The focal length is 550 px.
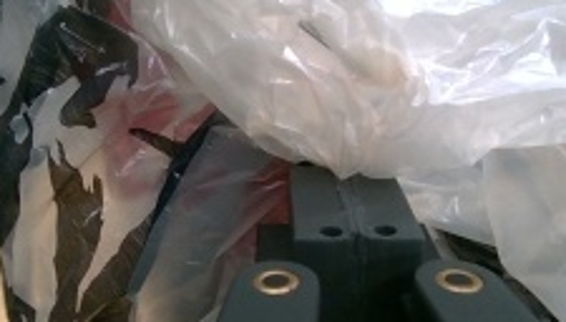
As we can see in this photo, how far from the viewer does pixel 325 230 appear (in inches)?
3.33

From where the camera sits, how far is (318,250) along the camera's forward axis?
0.080 m

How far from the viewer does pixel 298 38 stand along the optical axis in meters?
0.098

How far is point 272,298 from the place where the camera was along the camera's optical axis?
6.9 centimetres

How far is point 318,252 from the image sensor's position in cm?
8.0

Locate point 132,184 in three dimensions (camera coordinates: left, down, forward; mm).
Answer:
(34, 5, 121)

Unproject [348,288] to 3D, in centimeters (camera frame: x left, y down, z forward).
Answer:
(-1.0, 1.9, 8.1)

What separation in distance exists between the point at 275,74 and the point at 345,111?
0.57 inches

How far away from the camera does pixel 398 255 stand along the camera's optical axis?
81 mm

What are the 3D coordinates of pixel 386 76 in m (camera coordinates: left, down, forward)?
(-0.019, -0.015, 0.098)

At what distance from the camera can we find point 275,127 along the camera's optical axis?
0.101 m

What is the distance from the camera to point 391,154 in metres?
0.103

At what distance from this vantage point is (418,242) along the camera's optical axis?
0.081 meters
